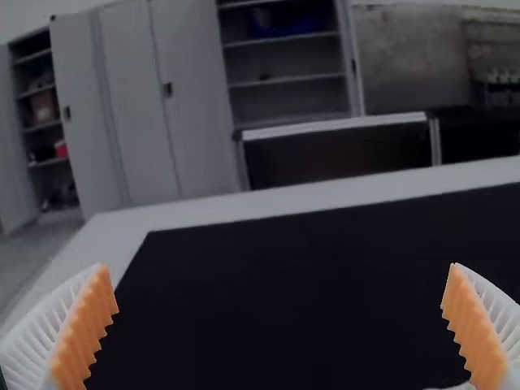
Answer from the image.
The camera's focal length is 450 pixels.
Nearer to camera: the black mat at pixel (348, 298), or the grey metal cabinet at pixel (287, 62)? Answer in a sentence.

The black mat is in front.

